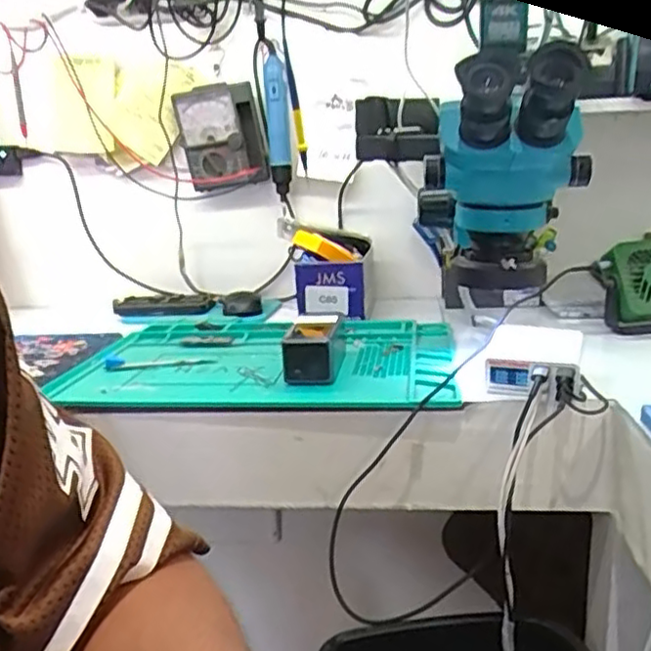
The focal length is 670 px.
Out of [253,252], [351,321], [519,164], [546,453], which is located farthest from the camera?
[253,252]

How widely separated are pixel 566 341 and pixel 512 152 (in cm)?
23.6

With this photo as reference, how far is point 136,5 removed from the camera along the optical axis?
2.825 feet

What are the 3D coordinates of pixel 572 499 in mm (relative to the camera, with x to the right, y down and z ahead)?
(241, 170, 658)

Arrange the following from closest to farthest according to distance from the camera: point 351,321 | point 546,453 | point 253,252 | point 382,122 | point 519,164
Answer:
point 519,164
point 546,453
point 382,122
point 351,321
point 253,252

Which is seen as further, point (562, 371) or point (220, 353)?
point (220, 353)

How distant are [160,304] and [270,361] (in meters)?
0.317

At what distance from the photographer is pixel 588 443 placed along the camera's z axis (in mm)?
629

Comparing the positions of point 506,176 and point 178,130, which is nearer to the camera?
point 506,176

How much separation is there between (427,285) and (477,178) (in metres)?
0.447

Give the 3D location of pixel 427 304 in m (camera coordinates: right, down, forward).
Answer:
(0.160, -0.033, 1.056)

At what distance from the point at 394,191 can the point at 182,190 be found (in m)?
0.310

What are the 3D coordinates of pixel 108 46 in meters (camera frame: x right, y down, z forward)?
(-0.296, -0.381, 0.920)

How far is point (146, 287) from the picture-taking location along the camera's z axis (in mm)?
1046

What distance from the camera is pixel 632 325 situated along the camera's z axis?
0.842 meters

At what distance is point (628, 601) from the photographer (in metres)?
0.634

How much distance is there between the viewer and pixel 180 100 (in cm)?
92.5

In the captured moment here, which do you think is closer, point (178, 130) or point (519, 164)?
point (519, 164)

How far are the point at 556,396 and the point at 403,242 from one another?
0.448 m

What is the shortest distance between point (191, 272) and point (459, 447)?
0.564m

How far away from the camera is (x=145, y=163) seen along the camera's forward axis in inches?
38.40

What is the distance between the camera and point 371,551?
48.34 inches

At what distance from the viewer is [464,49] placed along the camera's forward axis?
2.398ft
